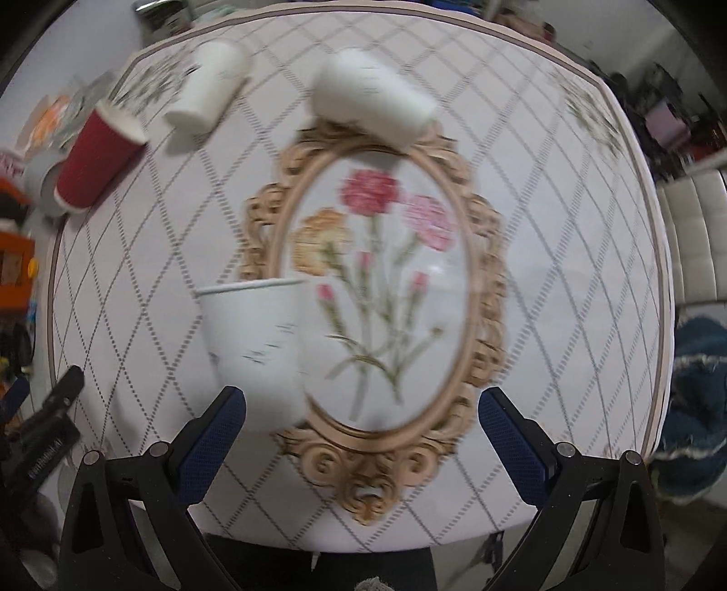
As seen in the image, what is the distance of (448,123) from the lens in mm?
212

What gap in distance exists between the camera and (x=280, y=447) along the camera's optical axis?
19.3 centimetres

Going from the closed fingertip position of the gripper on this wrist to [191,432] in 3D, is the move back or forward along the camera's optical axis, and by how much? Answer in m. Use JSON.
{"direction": "back", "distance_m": 0.056}

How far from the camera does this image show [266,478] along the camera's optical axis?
19.1 cm

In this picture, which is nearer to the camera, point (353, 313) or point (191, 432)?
point (191, 432)

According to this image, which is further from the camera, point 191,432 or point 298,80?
point 298,80

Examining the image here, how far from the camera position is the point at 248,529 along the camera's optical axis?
0.186 metres

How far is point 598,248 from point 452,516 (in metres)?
0.308

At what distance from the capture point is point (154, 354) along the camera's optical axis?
19.2 centimetres

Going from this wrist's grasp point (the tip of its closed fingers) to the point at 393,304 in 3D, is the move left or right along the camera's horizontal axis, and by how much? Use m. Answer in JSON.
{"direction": "right", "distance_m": 0.022}

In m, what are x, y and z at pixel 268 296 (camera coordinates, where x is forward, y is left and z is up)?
(0.137, 0.047, 0.006)

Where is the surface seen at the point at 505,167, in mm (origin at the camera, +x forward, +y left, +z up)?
(213, -134, 132)

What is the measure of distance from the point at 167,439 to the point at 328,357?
0.175 metres

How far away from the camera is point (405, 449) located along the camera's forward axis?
197 mm

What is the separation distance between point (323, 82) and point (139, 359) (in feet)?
0.895

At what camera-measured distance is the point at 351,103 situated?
6.35 inches

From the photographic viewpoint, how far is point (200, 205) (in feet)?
0.655

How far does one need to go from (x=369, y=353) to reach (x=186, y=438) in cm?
14.4

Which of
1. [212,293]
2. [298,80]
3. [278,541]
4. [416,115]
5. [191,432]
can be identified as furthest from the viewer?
[298,80]

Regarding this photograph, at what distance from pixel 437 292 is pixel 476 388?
0.083 m

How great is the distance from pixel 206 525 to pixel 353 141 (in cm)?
38.9

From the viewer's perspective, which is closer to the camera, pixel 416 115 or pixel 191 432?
pixel 191 432

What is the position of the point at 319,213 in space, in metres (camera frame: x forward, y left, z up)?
(0.203, 0.032, 0.072)

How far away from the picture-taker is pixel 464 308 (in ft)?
0.670

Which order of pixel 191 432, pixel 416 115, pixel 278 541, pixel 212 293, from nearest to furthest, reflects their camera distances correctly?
pixel 191 432 → pixel 212 293 → pixel 416 115 → pixel 278 541

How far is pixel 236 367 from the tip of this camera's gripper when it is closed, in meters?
0.068

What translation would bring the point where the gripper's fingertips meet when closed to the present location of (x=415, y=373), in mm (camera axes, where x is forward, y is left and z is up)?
(71, -39, -11)
